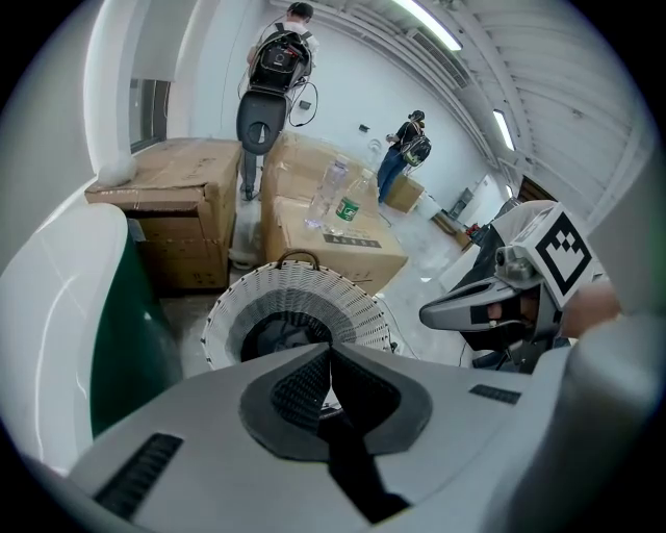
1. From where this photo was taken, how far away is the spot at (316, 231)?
The depth is 0.495 m.
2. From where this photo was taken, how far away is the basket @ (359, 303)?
The depth is 0.482 m.
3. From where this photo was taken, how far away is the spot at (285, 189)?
The depth is 0.574 m.
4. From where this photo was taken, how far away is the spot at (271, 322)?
The depth is 0.576 m.
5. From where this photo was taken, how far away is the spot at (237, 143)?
The depth is 0.663 m.
